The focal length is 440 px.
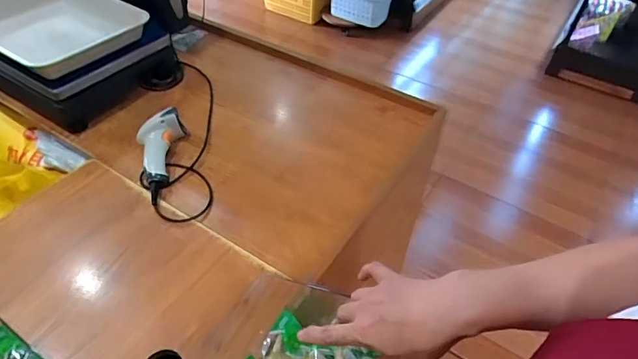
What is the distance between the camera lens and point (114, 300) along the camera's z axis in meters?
0.617

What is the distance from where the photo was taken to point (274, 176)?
798mm

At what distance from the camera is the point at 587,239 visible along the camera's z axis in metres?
1.775

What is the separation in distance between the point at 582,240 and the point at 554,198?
0.196 metres

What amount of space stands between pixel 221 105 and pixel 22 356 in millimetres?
621

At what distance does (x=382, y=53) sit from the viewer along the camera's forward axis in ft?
8.904

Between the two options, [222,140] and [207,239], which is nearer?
[207,239]

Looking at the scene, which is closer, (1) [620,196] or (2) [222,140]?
(2) [222,140]

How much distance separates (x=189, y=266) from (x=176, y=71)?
53.4cm

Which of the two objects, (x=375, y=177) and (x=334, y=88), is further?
(x=334, y=88)

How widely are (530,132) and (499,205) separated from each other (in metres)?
0.683

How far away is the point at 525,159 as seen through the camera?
7.370 ft

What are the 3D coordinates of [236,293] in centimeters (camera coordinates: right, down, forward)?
(-11.9, 16.5, 63.5)

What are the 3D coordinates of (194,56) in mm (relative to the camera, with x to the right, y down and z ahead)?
(-305, -302, 1076)

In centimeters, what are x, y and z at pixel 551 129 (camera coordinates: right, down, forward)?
(114.6, -24.9, 217.3)

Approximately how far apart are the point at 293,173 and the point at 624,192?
6.009 feet

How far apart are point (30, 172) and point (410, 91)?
6.534 ft

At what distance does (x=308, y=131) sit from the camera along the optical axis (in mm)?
872

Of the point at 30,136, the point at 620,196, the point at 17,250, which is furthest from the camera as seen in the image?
the point at 620,196

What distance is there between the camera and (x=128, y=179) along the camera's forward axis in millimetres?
780

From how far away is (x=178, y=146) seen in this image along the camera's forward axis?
83.0 cm

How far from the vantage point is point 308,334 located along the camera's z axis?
413 mm

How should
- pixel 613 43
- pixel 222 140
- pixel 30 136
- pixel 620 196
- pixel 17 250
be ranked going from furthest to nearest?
1. pixel 613 43
2. pixel 620 196
3. pixel 30 136
4. pixel 222 140
5. pixel 17 250
